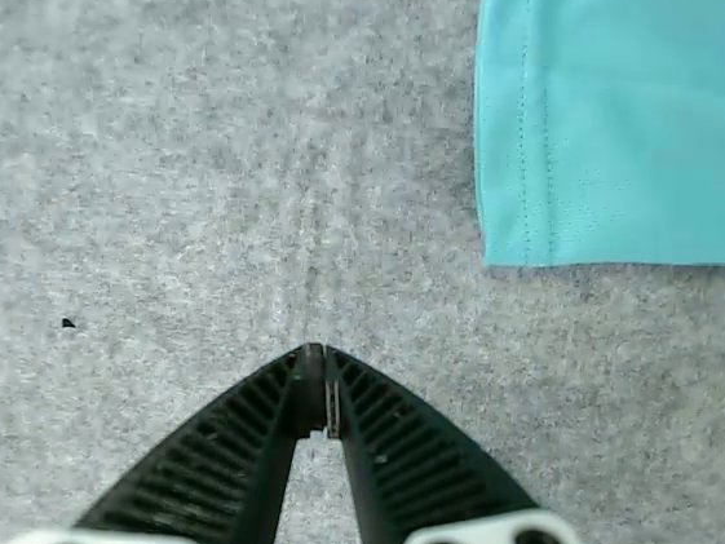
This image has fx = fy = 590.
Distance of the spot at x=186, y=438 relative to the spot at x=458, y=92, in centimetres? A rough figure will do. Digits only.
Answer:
12
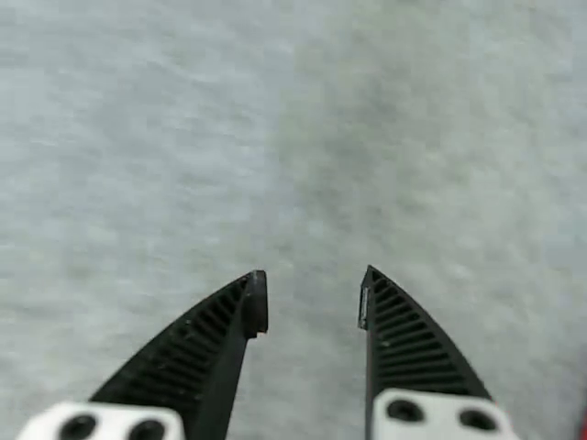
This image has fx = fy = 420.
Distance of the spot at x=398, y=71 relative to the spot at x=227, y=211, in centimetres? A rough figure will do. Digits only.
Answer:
13
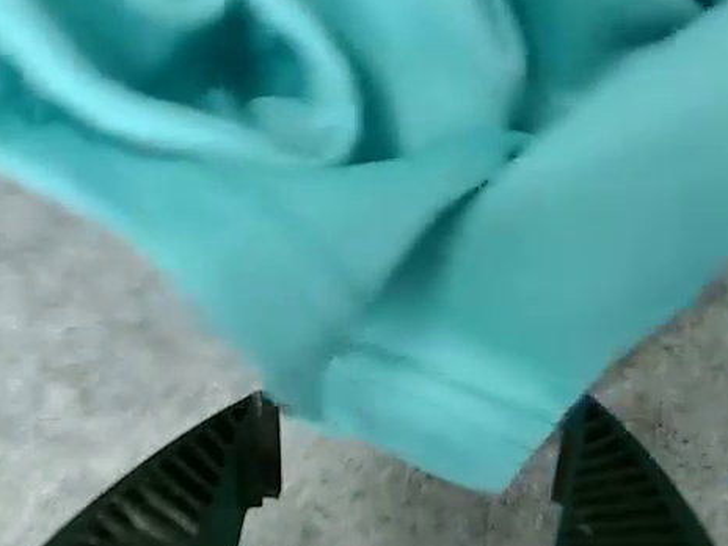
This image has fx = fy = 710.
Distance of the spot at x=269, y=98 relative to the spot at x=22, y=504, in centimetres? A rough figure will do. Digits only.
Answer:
12
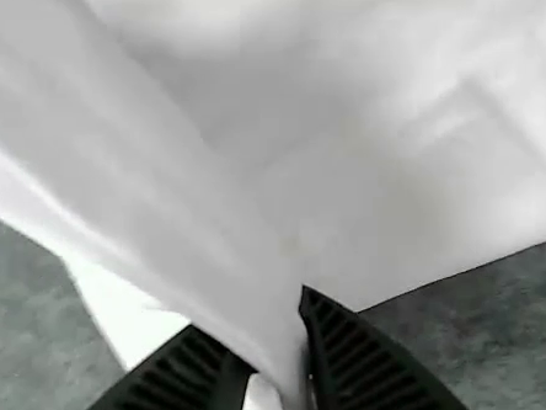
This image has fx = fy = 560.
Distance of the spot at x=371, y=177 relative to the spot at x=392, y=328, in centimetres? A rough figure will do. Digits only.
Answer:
6
